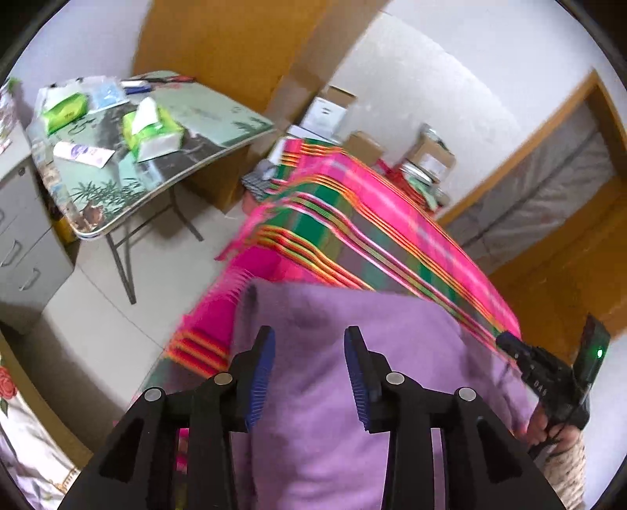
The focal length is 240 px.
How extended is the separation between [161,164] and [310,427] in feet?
1.581

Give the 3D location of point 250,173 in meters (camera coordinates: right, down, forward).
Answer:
(-0.276, -0.425, 0.990)

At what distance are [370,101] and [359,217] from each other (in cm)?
103.3

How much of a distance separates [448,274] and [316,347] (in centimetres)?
34.4

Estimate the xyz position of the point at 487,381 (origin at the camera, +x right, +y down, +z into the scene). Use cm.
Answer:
(29.9, 19.0, 30.0)

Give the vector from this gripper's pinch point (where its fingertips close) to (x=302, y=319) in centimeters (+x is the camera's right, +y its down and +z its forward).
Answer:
(-0.8, 0.7, 7.1)

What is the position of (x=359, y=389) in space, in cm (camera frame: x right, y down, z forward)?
(1.7, 4.3, 7.8)

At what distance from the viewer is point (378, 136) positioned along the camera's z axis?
109.8cm

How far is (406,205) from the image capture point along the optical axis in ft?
1.488

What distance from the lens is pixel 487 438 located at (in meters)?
0.044

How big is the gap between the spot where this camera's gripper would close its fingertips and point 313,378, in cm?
6.6

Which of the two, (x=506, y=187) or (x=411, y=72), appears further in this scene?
(x=506, y=187)

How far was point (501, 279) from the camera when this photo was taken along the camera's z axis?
1.501 m

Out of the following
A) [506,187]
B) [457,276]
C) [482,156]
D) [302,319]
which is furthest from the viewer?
[506,187]

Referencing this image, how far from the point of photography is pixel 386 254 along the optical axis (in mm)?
332

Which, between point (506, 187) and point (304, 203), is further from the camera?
point (506, 187)

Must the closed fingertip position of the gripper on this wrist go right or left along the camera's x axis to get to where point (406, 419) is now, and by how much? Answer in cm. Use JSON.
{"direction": "right", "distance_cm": 2.7}

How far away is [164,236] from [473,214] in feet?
6.155

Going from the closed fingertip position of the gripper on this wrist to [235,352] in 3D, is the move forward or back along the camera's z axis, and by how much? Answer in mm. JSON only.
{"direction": "forward", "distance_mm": 37}

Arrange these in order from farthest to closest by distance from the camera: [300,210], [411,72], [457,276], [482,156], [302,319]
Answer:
[482,156], [411,72], [457,276], [300,210], [302,319]

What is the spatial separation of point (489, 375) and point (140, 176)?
2.377 feet

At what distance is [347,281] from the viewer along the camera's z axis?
26.7cm

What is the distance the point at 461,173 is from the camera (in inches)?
41.50

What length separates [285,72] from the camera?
0.565m

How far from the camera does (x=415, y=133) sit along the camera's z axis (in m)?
1.013

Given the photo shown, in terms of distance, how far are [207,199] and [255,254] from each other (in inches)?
39.09
